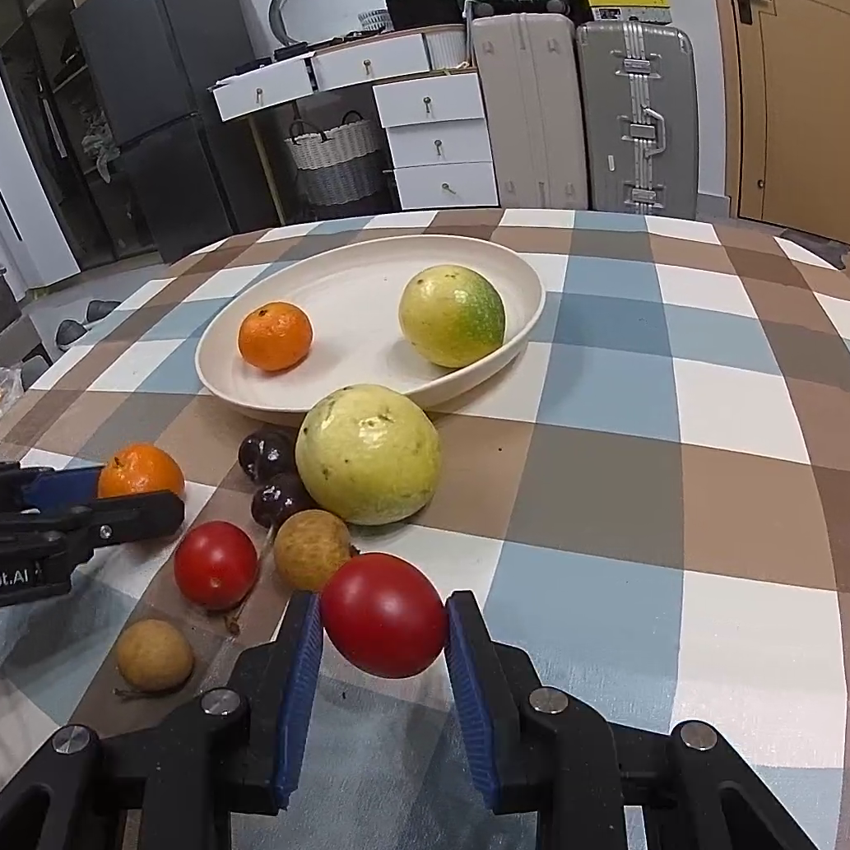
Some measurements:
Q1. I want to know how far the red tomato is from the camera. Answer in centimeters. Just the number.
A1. 10.9

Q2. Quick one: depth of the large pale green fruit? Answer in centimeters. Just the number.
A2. 15.5

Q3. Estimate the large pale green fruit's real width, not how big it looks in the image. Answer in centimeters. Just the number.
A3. 4.6

